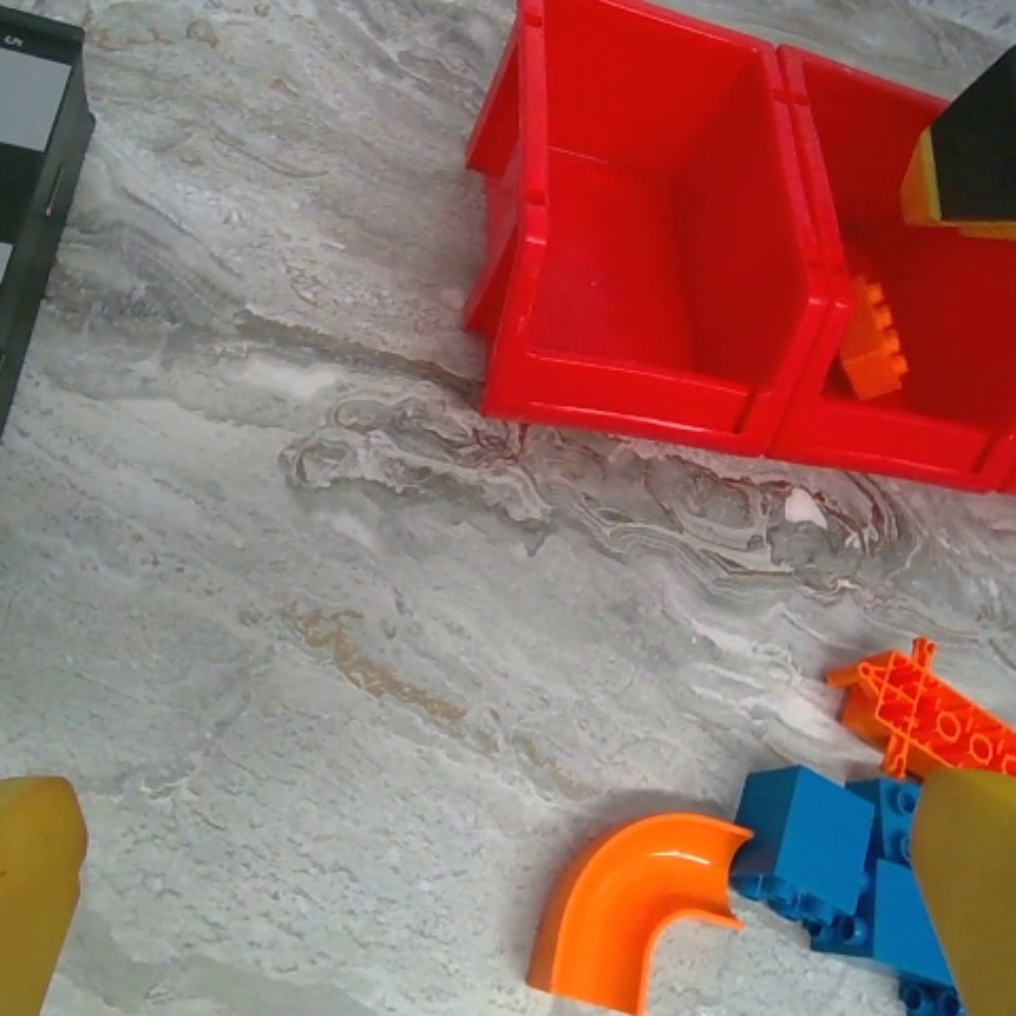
**If the blue lego at 892,932 stays put and the curved orange arch is nudged so they touch, which way is the curved orange arch nudged, left or right, as the camera sees it?**
right

**To widen the gap between the curved orange arch and the blue lego at 892,932, which way in the picture should the curved orange arch be slid, right or left?**
left

**If a crop mistakenly cut the blue brick at 803,858 out of the photo, which half was kept, left or right?**
left

